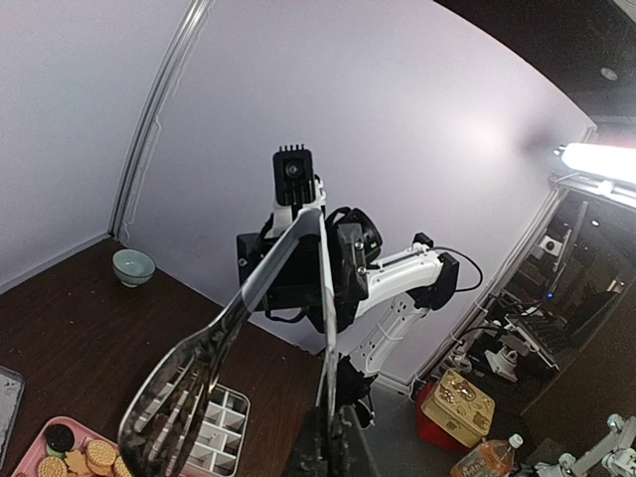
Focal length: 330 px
What is the distance between the camera and the cookies at (89,457) (inches)?
13.1 in
What is the distance between the camera and the point at (540,286) (inches)?
29.8 in
What is the distance between the camera and the point at (527,182) (inches)?
28.4 in
What is the distance between the camera and the point at (238,431) (inches)?
20.2 in
What is the distance between the camera and the point at (240,74) (inches)?
28.6 in
What is the distance between the camera and the point at (482,146) (inches)?
28.0 in
Depth to the point at (132,365), please. (Unit: inches)
21.5 in
